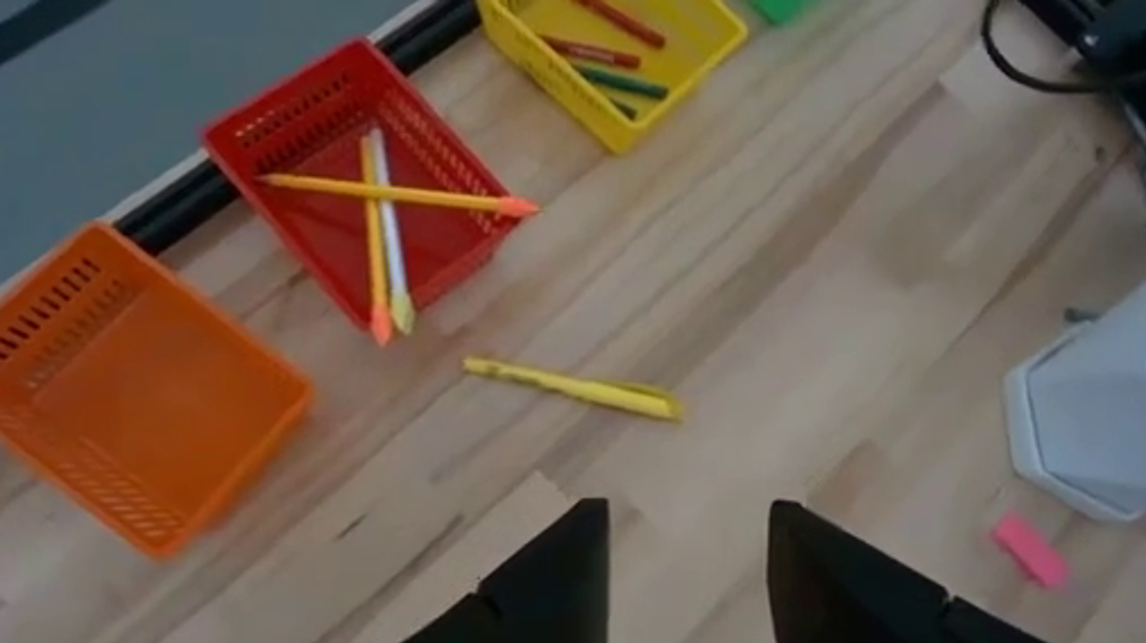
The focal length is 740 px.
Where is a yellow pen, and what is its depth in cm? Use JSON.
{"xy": [642, 399], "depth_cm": 45.2}
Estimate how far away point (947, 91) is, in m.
0.55
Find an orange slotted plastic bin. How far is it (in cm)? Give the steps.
Pixel: (105, 372)
Edge pixels: (7, 297), (245, 481)
Size in pixels = √((245 - 7)² + (481 - 297)²) = 301 px
Real size ≈ 15.6 cm
Depth = focal length × real size / size in pixels = 740 × 15.6 / 301 = 38.4 cm
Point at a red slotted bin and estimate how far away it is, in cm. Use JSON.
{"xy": [291, 134], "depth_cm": 43.9}
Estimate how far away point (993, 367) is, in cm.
50.5
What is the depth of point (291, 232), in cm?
43.4
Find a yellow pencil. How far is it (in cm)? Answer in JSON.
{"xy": [517, 207], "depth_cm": 40.5}
